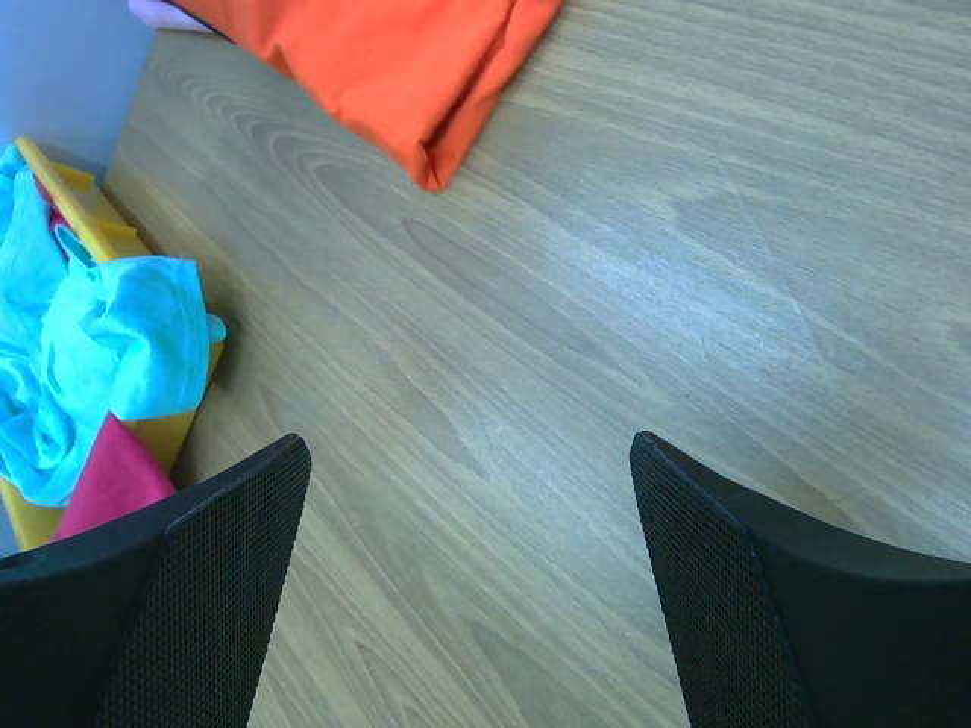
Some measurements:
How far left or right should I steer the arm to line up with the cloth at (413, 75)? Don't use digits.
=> left: thirty-one millimetres
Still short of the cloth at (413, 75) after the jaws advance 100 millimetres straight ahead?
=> yes
